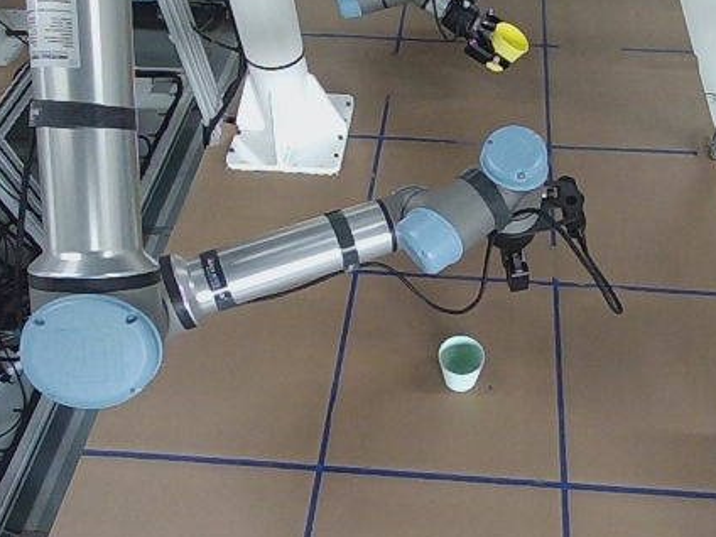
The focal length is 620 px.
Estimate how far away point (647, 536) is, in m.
0.961
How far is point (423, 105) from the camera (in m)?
1.556
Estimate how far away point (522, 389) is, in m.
1.107
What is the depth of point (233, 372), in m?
1.124
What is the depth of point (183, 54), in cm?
129.4
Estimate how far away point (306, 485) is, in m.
1.007
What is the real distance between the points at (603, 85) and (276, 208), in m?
0.890
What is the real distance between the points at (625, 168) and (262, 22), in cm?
83.5
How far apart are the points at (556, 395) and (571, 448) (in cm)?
9.7
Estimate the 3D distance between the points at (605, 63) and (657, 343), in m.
0.857
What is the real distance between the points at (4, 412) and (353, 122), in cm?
137.8
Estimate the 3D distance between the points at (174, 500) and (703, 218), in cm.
115.7
